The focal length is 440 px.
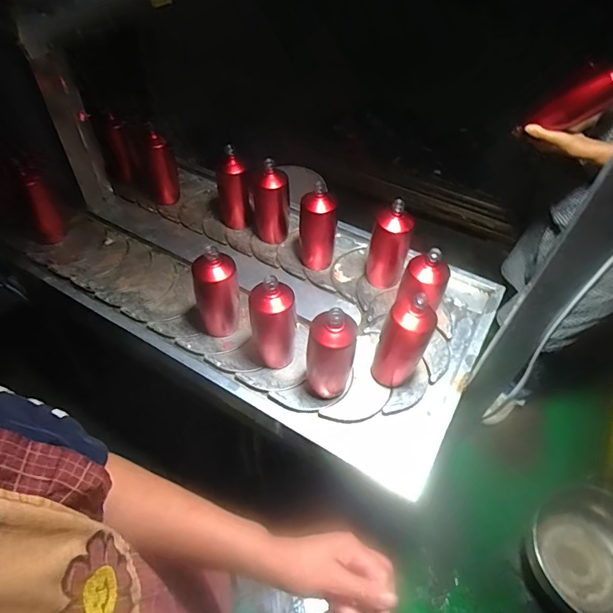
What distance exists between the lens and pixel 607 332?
164.6 cm

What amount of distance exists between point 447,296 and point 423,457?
0.40m

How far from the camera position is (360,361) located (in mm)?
879

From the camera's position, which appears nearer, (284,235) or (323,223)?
(323,223)

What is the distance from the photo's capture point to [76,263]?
3.310 feet

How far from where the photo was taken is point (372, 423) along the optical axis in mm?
811

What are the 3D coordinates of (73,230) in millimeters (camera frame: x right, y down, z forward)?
(-565, -185, 1074)

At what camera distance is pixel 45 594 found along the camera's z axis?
203 millimetres

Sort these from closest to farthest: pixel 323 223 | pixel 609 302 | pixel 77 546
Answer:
pixel 77 546 → pixel 323 223 → pixel 609 302

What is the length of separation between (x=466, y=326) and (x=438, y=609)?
32.25 inches

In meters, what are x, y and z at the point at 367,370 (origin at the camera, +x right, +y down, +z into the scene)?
(0.118, 0.126, 0.864)

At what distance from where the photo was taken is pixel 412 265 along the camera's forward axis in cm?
80.6

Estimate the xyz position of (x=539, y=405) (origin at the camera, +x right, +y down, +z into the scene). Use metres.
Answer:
(0.936, 0.399, 1.777)

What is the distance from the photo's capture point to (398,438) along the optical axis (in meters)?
0.79

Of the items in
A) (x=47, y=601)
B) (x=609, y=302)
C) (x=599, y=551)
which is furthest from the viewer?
(x=599, y=551)

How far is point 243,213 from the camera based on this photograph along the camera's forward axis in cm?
110.6

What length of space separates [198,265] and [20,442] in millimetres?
585

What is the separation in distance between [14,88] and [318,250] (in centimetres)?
67.2

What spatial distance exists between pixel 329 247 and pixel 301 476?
2.408ft

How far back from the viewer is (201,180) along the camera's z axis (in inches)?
48.22

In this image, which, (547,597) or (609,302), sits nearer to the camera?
(609,302)

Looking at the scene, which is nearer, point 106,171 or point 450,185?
point 106,171

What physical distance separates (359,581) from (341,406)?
429mm
